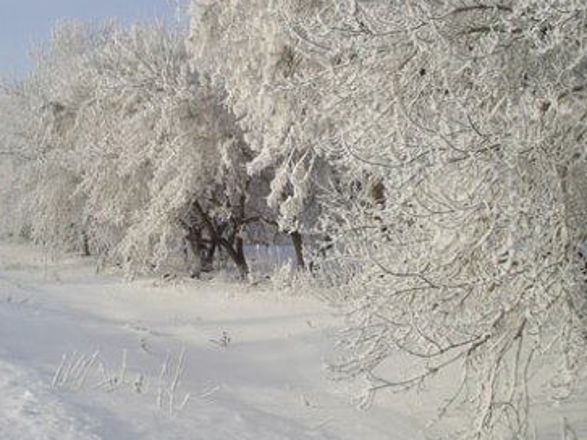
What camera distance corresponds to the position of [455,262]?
643cm

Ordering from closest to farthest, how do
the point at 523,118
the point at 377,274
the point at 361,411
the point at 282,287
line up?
the point at 523,118 < the point at 377,274 < the point at 361,411 < the point at 282,287

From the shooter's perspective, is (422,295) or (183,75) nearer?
(422,295)

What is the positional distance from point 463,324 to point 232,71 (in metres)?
8.40

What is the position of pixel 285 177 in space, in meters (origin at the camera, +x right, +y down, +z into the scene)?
(-0.16, -0.79, 12.74)

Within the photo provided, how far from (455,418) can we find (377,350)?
1.72m

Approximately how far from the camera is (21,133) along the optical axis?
2561 cm

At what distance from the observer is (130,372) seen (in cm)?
878

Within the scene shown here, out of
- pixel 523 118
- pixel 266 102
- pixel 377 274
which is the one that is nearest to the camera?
pixel 523 118

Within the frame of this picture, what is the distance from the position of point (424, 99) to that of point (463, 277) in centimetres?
166

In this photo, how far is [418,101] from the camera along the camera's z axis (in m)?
6.41

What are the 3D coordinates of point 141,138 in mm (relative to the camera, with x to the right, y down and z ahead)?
(-4181, -2248, 18783)

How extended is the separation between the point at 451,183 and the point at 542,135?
2.69ft

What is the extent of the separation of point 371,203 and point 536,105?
2549mm

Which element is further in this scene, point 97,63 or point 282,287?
point 97,63

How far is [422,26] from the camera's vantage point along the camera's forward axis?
18.9ft

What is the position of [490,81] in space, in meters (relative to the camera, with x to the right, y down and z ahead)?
(1.62, -1.15, 5.91)

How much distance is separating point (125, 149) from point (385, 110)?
44.7 ft

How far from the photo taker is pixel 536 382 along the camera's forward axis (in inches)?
344

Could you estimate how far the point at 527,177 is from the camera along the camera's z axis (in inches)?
230

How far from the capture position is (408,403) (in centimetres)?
842

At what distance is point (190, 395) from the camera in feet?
25.8

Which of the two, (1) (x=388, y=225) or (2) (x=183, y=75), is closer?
(1) (x=388, y=225)
